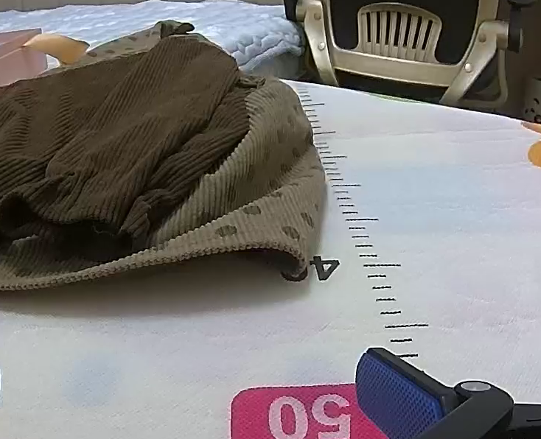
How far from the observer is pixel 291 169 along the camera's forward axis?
0.36 metres

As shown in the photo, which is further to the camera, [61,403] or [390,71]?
[390,71]

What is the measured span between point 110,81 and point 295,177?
0.20 metres

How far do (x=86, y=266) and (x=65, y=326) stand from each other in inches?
1.43

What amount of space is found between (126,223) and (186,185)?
0.140 ft

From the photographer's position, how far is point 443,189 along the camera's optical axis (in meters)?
0.36

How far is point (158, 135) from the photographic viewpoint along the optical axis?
317 millimetres

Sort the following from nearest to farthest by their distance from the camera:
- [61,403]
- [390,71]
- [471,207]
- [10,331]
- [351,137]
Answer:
1. [61,403]
2. [10,331]
3. [471,207]
4. [351,137]
5. [390,71]

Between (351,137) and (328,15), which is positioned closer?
(351,137)

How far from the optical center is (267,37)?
1057 millimetres

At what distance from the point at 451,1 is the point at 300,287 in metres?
1.04

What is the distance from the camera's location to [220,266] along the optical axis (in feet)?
0.90

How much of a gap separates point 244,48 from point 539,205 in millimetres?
734

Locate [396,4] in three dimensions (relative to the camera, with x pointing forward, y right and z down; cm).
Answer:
(113.6, 29.3, -47.2)

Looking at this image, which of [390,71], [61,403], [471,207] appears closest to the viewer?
[61,403]

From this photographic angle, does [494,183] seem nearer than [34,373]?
No

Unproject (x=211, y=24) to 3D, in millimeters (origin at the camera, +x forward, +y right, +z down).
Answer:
(1115, -115, -414)

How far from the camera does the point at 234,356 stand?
0.716ft

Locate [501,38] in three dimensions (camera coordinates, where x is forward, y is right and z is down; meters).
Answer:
(1.060, 0.505, -0.379)

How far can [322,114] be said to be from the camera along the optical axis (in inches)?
18.53

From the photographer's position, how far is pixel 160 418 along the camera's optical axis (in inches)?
7.34

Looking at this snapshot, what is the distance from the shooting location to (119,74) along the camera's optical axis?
0.45 m

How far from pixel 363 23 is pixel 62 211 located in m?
1.07
